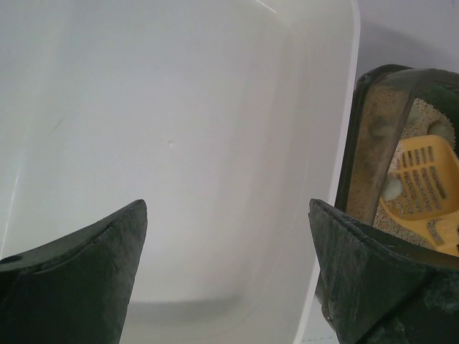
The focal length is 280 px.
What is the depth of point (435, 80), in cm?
30.6
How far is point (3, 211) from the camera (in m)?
0.267
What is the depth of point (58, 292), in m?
0.073
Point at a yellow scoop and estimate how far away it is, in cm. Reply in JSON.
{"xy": [426, 208], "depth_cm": 34.6}
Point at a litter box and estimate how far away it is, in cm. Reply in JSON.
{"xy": [204, 109], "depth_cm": 33.5}
